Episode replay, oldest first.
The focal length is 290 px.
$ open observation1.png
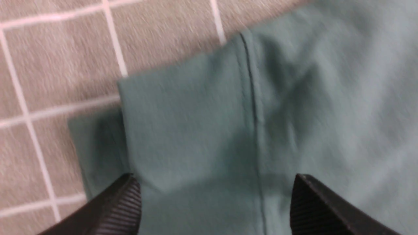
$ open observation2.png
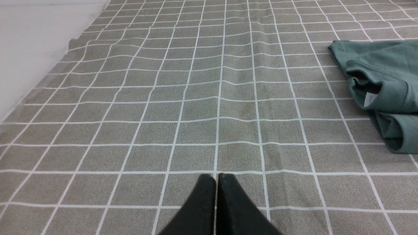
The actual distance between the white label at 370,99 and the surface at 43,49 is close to 530 mm.
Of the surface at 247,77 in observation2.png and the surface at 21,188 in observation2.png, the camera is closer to the surface at 21,188 in observation2.png.
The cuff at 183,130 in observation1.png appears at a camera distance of 129 mm.
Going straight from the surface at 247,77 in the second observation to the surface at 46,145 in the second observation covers 267 mm.
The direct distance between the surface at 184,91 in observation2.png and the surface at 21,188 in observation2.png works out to 213 mm.
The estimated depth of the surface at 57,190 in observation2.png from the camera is 285 mm.
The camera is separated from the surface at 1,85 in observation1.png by 131 mm.
